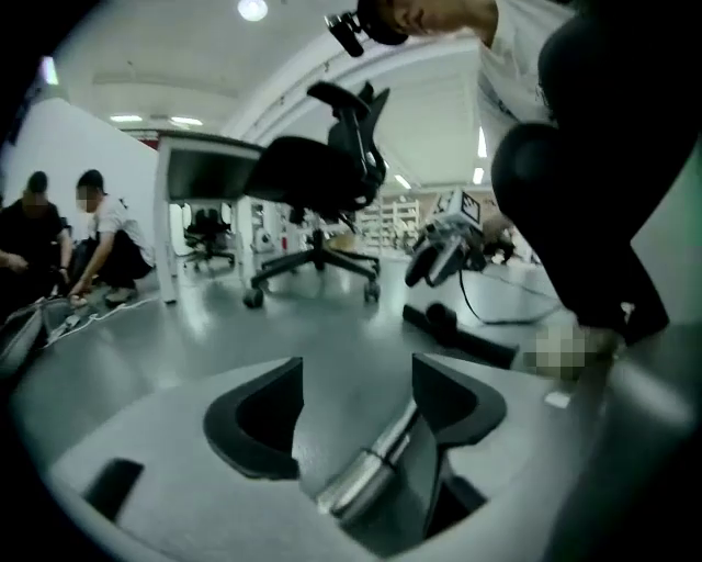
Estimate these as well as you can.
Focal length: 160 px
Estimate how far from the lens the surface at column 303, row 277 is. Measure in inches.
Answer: 32.8 inches.
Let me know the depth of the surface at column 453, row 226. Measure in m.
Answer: 0.255 meters.
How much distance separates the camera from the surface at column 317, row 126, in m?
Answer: 2.387 meters.
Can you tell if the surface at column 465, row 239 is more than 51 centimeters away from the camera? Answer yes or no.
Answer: No.
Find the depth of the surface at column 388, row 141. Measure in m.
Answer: 2.991 meters.
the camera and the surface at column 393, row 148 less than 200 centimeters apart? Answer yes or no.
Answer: No.
